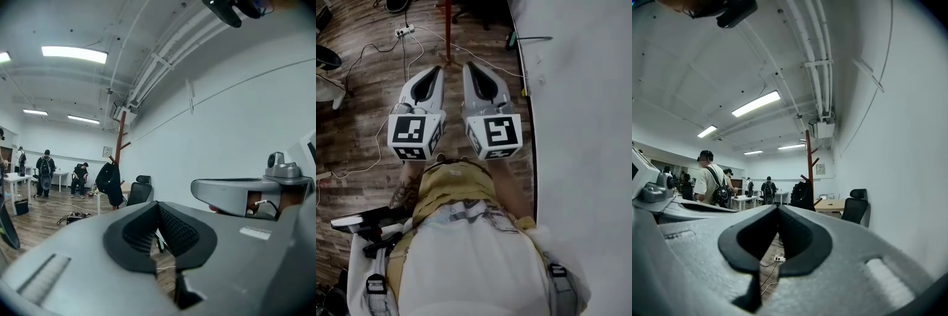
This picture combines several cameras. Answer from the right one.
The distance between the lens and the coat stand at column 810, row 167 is 67.3 centimetres.
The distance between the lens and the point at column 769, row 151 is 535.3 centimetres.
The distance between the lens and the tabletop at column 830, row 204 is 201.5 centimetres.
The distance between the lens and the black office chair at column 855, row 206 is 125.0 centimetres.
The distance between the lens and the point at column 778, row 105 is 262.2 centimetres.
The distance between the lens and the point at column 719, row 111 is 252.8 centimetres.
